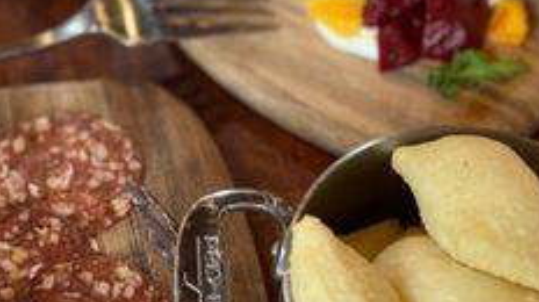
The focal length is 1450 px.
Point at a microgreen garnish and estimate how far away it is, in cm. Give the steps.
Pixel: (472, 73)
Edge pixels: (426, 80), (526, 63)
Span in pixels = √((526 − 426)² + (80 − 63)²) = 101 px
Real span ≈ 3.3 cm
Depth = focal length × real span / span in pixels = 1450 × 3.3 / 101 = 47.4 cm
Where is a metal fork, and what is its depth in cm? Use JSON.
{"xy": [103, 12], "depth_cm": 50.8}
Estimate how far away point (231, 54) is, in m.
0.500
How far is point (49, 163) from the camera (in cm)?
45.7
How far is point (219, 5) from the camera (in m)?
0.514
